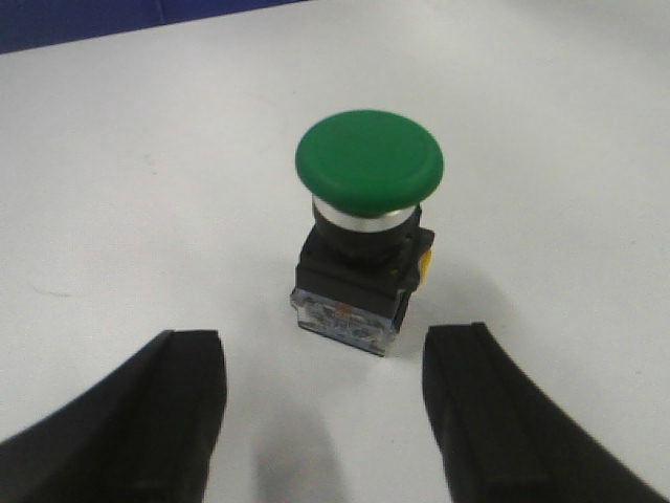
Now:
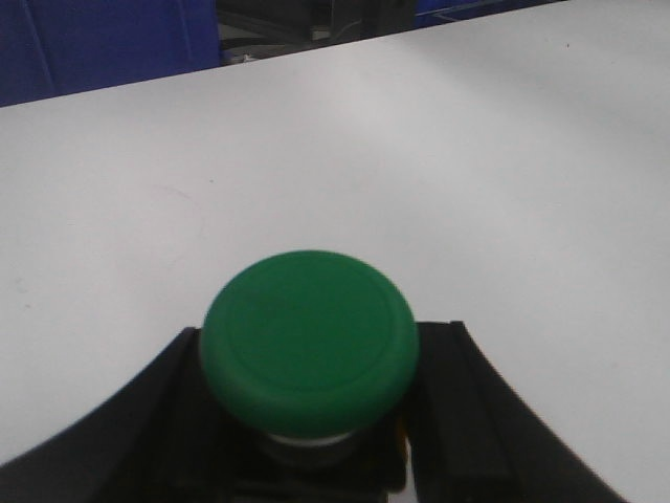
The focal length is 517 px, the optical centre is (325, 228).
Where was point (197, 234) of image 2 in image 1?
[278, 132]
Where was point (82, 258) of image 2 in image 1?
[191, 144]
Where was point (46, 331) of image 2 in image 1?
[168, 190]
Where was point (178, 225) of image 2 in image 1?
[264, 125]
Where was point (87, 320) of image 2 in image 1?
[196, 185]
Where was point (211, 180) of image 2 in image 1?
[292, 93]
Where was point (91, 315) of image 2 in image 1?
[199, 183]
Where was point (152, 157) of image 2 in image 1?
[244, 74]
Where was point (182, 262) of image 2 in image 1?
[267, 151]
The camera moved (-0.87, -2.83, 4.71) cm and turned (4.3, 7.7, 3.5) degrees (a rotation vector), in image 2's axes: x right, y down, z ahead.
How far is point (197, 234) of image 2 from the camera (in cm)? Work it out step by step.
Match in image 1: (278, 132)
Lens distortion: small
Corrected for the turn = (278, 132) rotated by (-4.3, -7.7, -3.5) degrees = (203, 175)
Disparity in y = 175 - 234 = -59 px
Pixels from centre = 175 - 228 = -53 px
Depth = (focal length * move down - pixels from centre * move ahead) / disparity = (517 * (-2.83) - (-53) * 4.71) / (-59) = (-1463.11 - (-249.63)) / (-59) = -1213.48 / (-59) = 20.6 cm
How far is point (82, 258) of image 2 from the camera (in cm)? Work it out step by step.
Match in image 1: (191, 144)
Lens distortion: small
Corrected for the turn = (191, 144) rotated by (-4.3, -7.7, -3.5) degrees = (111, 191)
Disparity in y = 191 - 258 = -67 px
Pixels from centre = 191 - 228 = -37 px
Depth = (focal length * move down - pixels from centre * move ahead) / disparity = (517 * (-2.83) - (-37) * 4.71) / (-67) = (-1463.11 - (-174.27)) / (-67) = -1288.84 / (-67) = 19.2 cm
